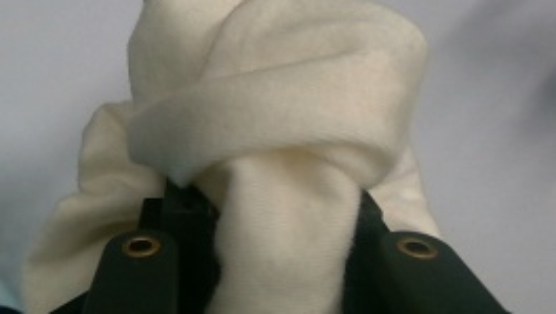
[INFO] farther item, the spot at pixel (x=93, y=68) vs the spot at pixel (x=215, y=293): The spot at pixel (x=93, y=68).
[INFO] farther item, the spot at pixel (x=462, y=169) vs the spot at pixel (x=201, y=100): The spot at pixel (x=462, y=169).
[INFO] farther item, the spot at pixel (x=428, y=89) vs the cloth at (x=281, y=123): The spot at pixel (x=428, y=89).
